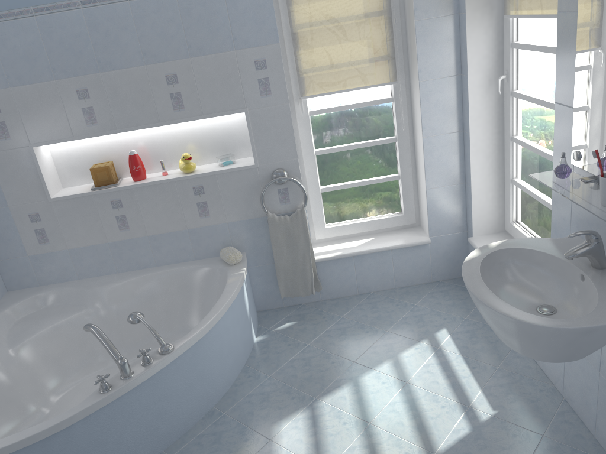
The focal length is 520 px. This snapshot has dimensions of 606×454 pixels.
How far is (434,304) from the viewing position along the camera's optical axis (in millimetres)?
3298

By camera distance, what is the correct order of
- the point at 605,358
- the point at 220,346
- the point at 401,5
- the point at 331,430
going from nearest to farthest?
1. the point at 605,358
2. the point at 331,430
3. the point at 220,346
4. the point at 401,5

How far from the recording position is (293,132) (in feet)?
10.2

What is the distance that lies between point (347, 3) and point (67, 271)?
7.82ft

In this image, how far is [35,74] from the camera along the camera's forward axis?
2893 mm

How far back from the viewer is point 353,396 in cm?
264

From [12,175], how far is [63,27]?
920 millimetres

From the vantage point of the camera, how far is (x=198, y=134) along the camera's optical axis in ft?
10.7

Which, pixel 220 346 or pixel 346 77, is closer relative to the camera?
pixel 220 346

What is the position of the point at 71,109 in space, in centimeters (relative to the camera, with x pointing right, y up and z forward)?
(-131, 67, 298)

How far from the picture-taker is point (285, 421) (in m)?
2.55

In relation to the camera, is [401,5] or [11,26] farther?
[401,5]

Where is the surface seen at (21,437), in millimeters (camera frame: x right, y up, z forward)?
(-1105, -826, 2060)

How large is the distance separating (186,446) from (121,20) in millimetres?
2222

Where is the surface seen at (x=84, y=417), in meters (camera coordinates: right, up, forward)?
(-0.90, -0.79, 2.17)

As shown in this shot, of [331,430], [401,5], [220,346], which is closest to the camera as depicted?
[331,430]

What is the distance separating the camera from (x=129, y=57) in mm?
2893

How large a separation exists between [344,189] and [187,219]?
103 centimetres

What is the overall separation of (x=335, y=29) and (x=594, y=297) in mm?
2078

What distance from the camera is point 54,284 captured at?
3359mm

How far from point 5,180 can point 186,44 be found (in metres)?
1.35

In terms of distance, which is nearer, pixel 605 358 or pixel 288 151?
pixel 605 358

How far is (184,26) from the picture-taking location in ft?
9.36
